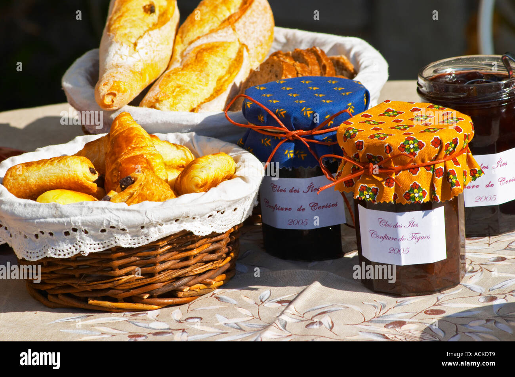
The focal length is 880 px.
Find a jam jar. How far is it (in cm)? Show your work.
Position in the image: (407, 195)
Opposite edges: (403, 102), (412, 295)
Size in the image = √((412 - 403)² + (295 - 102)²) = 193 px
True size ≈ 13.1 cm
Distance from the camera = focal length · true size / size in the image = 880 · 13.1 / 193 = 59.7 cm
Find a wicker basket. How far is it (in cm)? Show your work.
Position in the image: (139, 273)
Opposite edges: (29, 292), (236, 256)
Size in the image = √((236 - 29)² + (292 - 256)²) = 210 px
True size ≈ 14.7 cm
Distance from the camera = focal length · true size / size in the image = 880 · 14.7 / 210 = 61.6 cm
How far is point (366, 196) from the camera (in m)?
0.59
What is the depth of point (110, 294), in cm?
61.3
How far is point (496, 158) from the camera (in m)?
0.67
